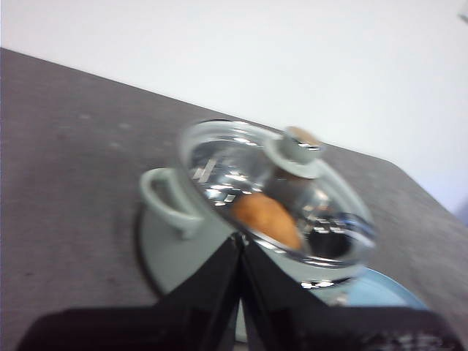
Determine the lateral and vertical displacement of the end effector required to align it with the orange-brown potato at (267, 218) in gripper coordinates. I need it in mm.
right 30 millimeters / down 97 millimeters
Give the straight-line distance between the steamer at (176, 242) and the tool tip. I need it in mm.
175 millimeters
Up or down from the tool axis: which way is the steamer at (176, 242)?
down
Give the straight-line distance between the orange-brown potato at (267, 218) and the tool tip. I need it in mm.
229 millimeters
